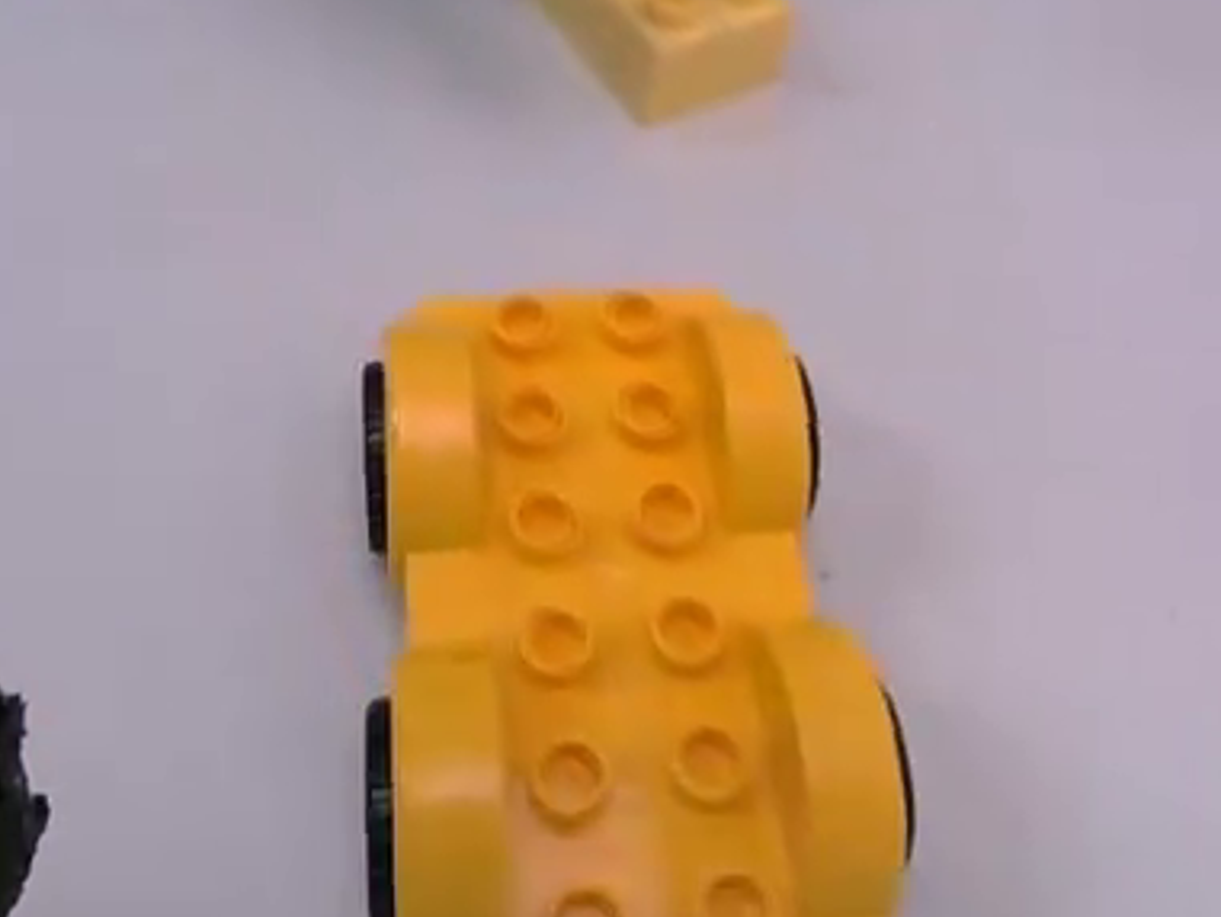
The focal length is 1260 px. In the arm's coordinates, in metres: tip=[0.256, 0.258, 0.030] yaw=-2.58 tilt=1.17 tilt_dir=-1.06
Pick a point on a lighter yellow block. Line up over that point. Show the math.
Lighter yellow block: pixel (668, 11)
Spot straight below the gripper: (582, 913)
Offset right in the image ≈ 0.010 m
Offset up in the image ≈ 0.151 m
Image right, in the arm's axes = (cos(yaw), sin(yaw)) = (cos(-2.58), sin(-2.58)) = (-0.846, -0.533)
Image up, in the arm's axes = (-sin(yaw), cos(yaw)) = (0.533, -0.846)
Move = offset right × image right + offset up × image up = 0.010 × (-0.846, -0.533) + 0.151 × (0.533, -0.846) = (0.072, -0.133) m
New position = tip + move = (0.256, 0.258) + (0.072, -0.133) = (0.328, 0.125) m
Length of the move = √(0.072² + (-0.133)²) = 0.151 m
Lined up to begin with (within 0.02 m)? 0.151 ≥ 0.02, so no
